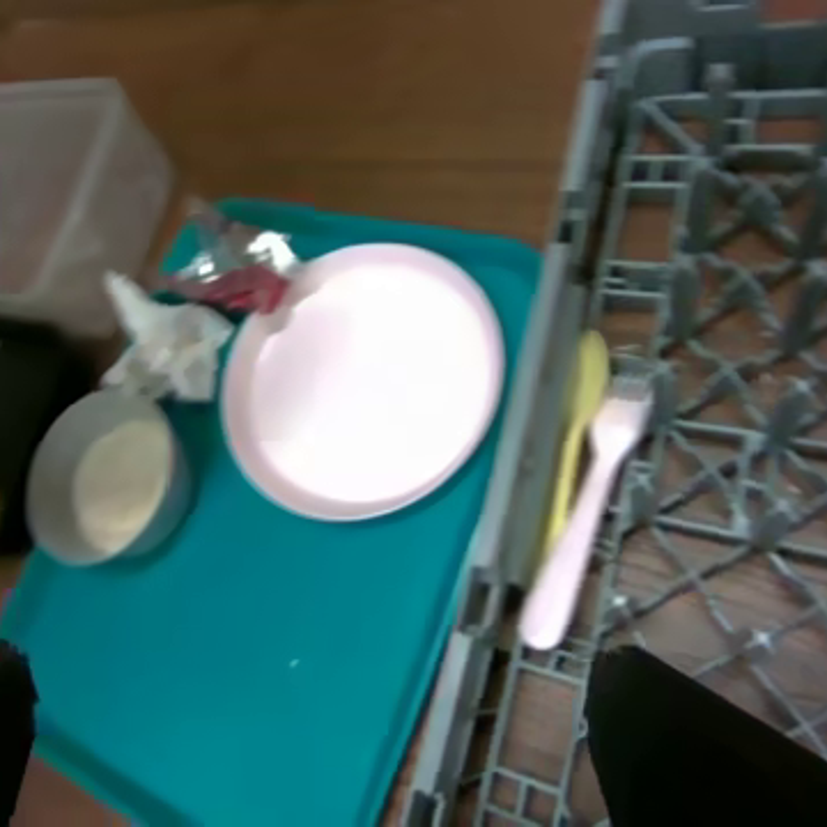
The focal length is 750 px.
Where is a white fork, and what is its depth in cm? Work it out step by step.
Location: (619, 426)
Edge pixels: (533, 647), (636, 376)
Size in the image = sqrt((636 - 533)^2 + (647 - 376)^2) = 290 px
Actual size: about 15.1 cm
Distance from the camera = focal length * actual size / size in the image = 750 * 15.1 / 290 = 39.1 cm
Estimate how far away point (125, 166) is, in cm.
56.6
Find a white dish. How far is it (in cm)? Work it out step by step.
Location: (364, 380)
Edge pixels: (259, 488), (468, 279)
Size in the image = sqrt((468 - 259)^2 + (488 - 279)^2) = 296 px
Actual size: about 18.9 cm
Distance from the camera = focal length * actual size / size in the image = 750 * 18.9 / 296 = 47.9 cm
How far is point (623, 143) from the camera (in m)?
0.443
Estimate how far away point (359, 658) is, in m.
0.433
